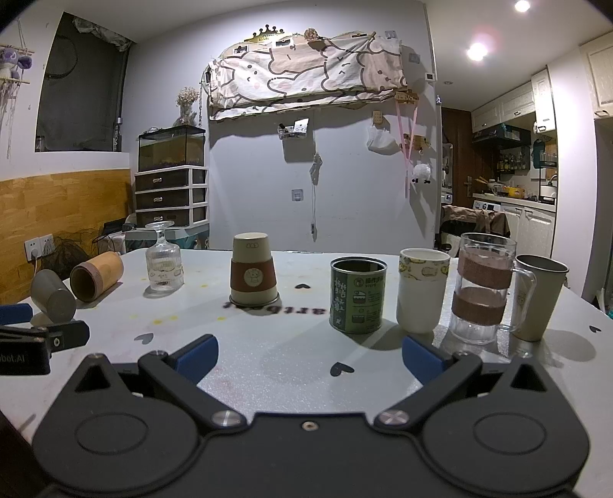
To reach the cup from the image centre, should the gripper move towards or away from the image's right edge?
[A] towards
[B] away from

A

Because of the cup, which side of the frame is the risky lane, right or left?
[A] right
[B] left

A

